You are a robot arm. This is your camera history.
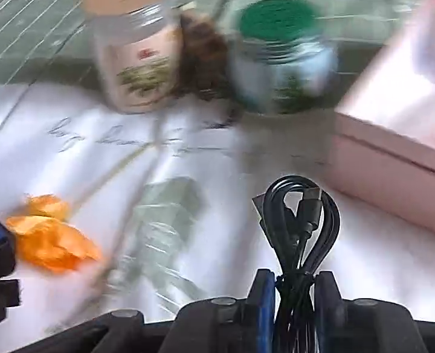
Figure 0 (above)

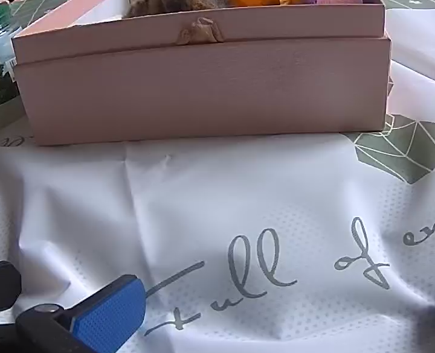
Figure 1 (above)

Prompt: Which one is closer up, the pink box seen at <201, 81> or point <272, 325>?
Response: point <272, 325>

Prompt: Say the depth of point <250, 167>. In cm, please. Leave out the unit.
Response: 19.6

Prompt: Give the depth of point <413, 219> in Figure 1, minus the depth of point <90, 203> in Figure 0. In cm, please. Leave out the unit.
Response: -16.3

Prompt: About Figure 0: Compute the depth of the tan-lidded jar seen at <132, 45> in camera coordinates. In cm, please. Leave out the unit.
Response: 33.4

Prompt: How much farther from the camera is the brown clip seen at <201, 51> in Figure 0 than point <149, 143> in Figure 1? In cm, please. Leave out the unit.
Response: 14.6

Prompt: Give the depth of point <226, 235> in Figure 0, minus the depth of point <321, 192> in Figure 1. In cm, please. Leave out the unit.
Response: 11.3

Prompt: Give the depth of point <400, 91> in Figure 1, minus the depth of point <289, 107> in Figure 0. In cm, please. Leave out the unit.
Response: -9.3

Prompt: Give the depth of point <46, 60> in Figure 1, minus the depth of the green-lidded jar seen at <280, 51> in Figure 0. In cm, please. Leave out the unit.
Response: -8.8

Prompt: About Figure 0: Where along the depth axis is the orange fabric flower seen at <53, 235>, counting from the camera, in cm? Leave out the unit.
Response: 27.5

